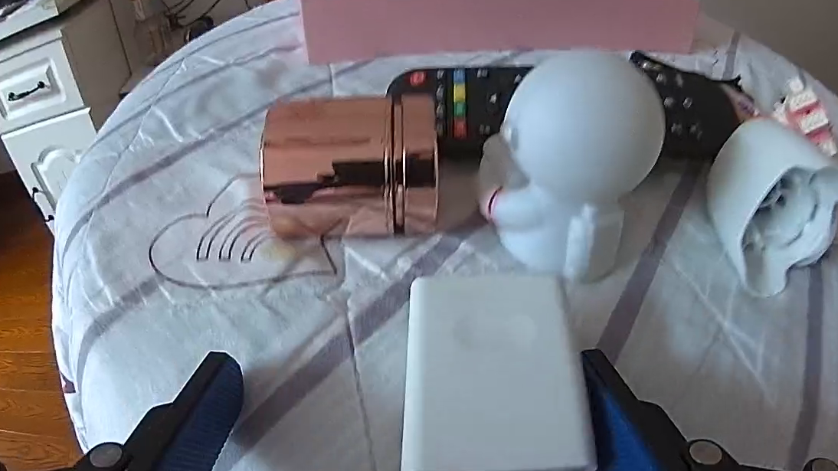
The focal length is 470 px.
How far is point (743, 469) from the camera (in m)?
0.059
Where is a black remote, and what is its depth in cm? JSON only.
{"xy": [469, 96], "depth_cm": 18.3}
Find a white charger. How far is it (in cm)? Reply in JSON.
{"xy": [494, 400], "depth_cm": 9.0}
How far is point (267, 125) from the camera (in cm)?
13.9
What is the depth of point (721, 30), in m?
0.348
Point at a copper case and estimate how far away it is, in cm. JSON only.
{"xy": [345, 165], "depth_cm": 13.5}
